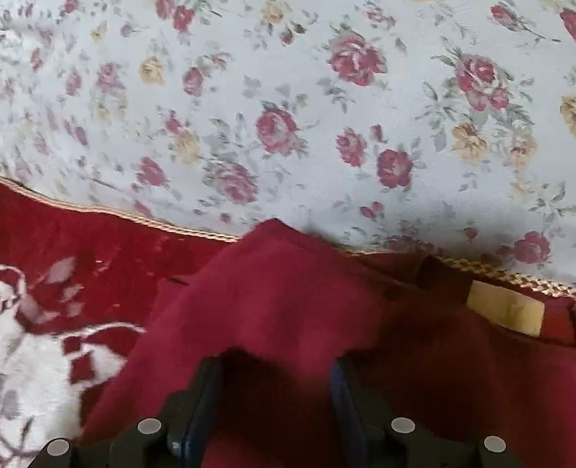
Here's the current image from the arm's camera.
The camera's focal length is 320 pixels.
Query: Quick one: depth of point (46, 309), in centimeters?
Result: Approximately 20.3 centimeters.
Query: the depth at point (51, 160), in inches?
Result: Approximately 10.9 inches.
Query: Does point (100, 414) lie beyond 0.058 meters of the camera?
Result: Yep.
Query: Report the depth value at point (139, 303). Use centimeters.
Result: Approximately 19.4 centimeters.
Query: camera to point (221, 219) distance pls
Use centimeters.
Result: Approximately 22.2 centimeters.
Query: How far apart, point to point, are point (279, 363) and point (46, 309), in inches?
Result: Approximately 8.5 inches.
